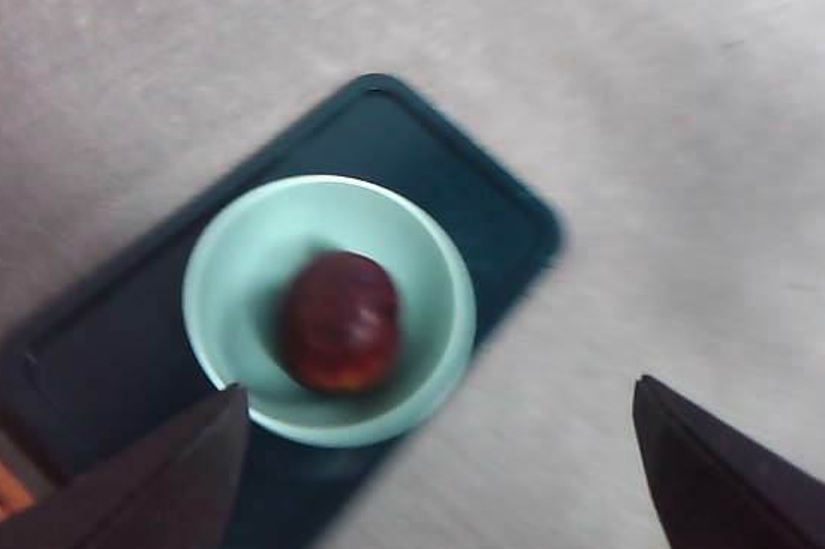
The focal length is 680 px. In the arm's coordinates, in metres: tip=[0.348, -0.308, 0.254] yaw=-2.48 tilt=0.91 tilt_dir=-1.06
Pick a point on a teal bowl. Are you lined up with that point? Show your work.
Teal bowl: pixel (288, 220)
Going straight down, the gripper lands at: (360, 545)
Offset right in the picture ≈ -0.047 m
Offset up in the picture ≈ 0.142 m
Picture right, in the arm's axes = (cos(yaw), sin(yaw)) = (cos(-2.48), sin(-2.48)) = (-0.789, -0.614)
Picture up, in the arm's axes = (-sin(yaw), cos(yaw)) = (0.614, -0.789)
Move = offset right * picture right + offset up * picture up = -0.047 * (-0.789, -0.614) + 0.142 * (0.614, -0.789) = (0.124, -0.083) m
Goal = tip + move = (0.348, -0.308) + (0.124, -0.083) = (0.472, -0.391) m
Length of the move = sqrt(0.124^2 + (-0.083)^2) = 0.149 m
Lined up (within 0.02 m)? 0.149 >= 0.02, so no
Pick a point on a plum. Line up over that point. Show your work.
Plum: pixel (337, 328)
Going straight down, the gripper lands at: (360, 545)
Offset right in the picture ≈ -0.018 m
Offset up in the picture ≈ 0.084 m
Picture right, in the arm's axes = (cos(yaw), sin(yaw)) = (cos(-2.48), sin(-2.48)) = (-0.789, -0.614)
Picture up, in the arm's axes = (-sin(yaw), cos(yaw)) = (0.614, -0.789)
Move = offset right * picture right + offset up * picture up = -0.018 * (-0.789, -0.614) + 0.084 * (0.614, -0.789) = (0.066, -0.055) m
Goal = tip + move = (0.348, -0.308) + (0.066, -0.055) = (0.414, -0.363) m
Length of the move = sqrt(0.066^2 + (-0.055)^2) = 0.086 m
Lined up already (within 0.02 m)? 0.086 >= 0.02, so no
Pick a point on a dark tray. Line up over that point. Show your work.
Dark tray: pixel (105, 368)
Going straight down, the gripper lands at: (360, 545)
Offset right in the picture ≈ -0.122 m
Offset up in the picture ≈ 0.072 m
Picture right, in the arm's axes = (cos(yaw), sin(yaw)) = (cos(-2.48), sin(-2.48)) = (-0.789, -0.614)
Picture up, in the arm's axes = (-sin(yaw), cos(yaw)) = (0.614, -0.789)
Move = offset right * picture right + offset up * picture up = -0.122 * (-0.789, -0.614) + 0.072 * (0.614, -0.789) = (0.140, 0.018) m
Goal = tip + move = (0.348, -0.308) + (0.140, 0.018) = (0.488, -0.290) m
Length of the move = sqrt(0.140^2 + 0.018^2) = 0.141 m
Lined up already (within 0.02 m)? 0.141 >= 0.02, so no
